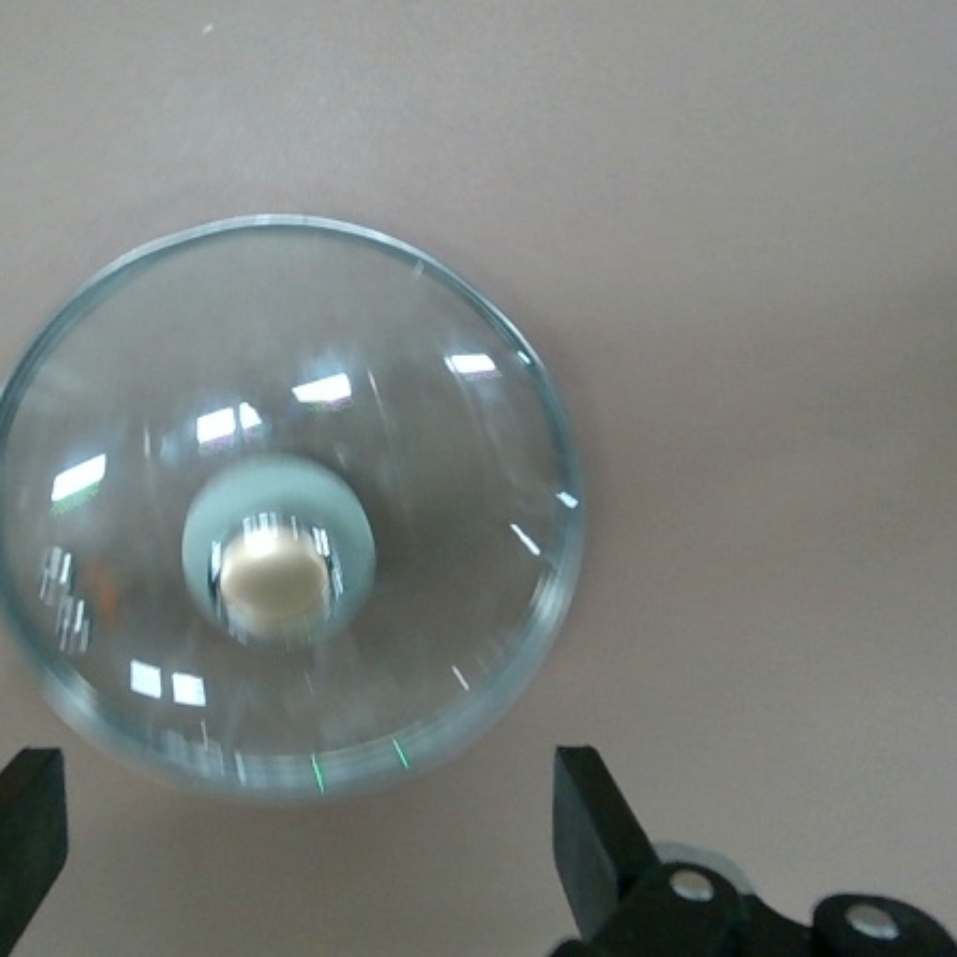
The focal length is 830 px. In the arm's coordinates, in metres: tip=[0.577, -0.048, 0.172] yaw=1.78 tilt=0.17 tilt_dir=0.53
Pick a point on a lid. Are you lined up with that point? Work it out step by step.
Lid: pixel (283, 508)
Spot straight below the gripper: (314, 512)
Offset right in the picture ≈ -0.012 m
Offset up in the picture ≈ 0.002 m
Picture right, in the arm's axes = (cos(yaw), sin(yaw)) = (cos(1.78), sin(1.78)) = (-0.208, 0.978)
Picture up, in the arm's axes = (-sin(yaw), cos(yaw)) = (-0.978, -0.208)
Move = offset right * picture right + offset up * picture up = -0.012 * (-0.208, 0.978) + 0.002 * (-0.978, -0.208) = (0.001, -0.012) m
Goal = tip + move = (0.577, -0.048) + (0.001, -0.012) = (0.578, -0.060) m
Length of the move = sqrt(0.001^2 + (-0.012)^2) = 0.012 m
Lined up (within 0.02 m)? 0.012 < 0.02, so yes
